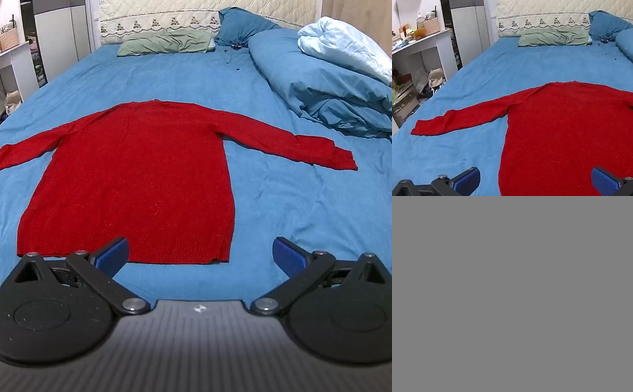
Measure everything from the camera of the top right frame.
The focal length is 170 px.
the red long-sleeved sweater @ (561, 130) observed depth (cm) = 46.1
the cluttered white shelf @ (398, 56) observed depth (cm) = 117.7
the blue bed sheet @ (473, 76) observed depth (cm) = 95.6
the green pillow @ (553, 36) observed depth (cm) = 142.9
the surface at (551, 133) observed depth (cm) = 45.8
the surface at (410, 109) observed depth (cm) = 120.3
